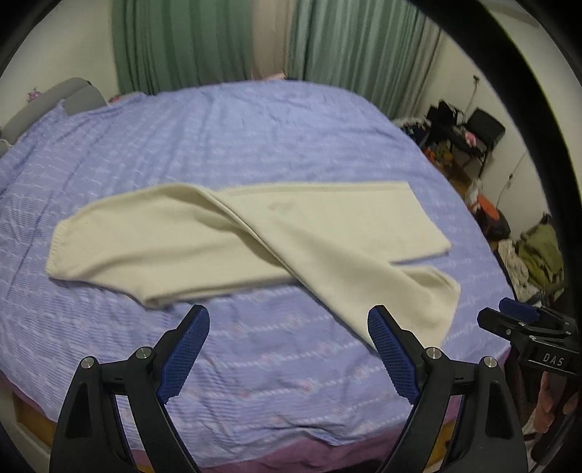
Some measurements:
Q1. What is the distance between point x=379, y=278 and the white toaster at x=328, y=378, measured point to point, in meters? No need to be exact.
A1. Can't see any white toaster.

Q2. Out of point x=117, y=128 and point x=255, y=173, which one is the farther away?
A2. Point x=117, y=128.

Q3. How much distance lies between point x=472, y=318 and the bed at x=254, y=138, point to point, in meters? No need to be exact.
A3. 0.74 meters.

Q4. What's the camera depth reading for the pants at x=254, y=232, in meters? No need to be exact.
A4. 0.38 meters.

